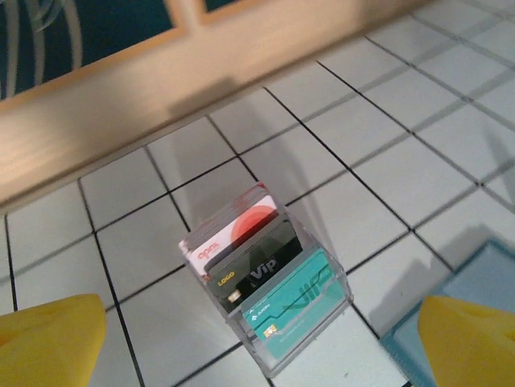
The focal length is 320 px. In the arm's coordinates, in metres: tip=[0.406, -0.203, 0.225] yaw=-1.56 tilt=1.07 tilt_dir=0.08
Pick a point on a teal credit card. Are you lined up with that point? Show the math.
Teal credit card: pixel (288, 305)
Where the gripper would land if it went straight down: (294, 379)
Gap right in the picture ≈ 0.000 m
Gap up in the picture ≈ 0.051 m
Picture right, in the arm's axes = (cos(yaw), sin(yaw)) = (cos(-1.56), sin(-1.56)) = (0.011, -1.000)
Picture up, in the arm's axes = (-sin(yaw), cos(yaw)) = (1.000, 0.011)
Move = gap right × picture right + gap up × picture up = 0.000 × (0.011, -1.000) + 0.051 × (1.000, 0.011) = (0.051, 0.001) m
Target = tip + move = (0.406, -0.203) + (0.051, 0.001) = (0.457, -0.202) m
Length of the move = √(0.051² + 0.001²) = 0.051 m
Lined up (within 0.02 m)? 0.051 ≥ 0.02, so no
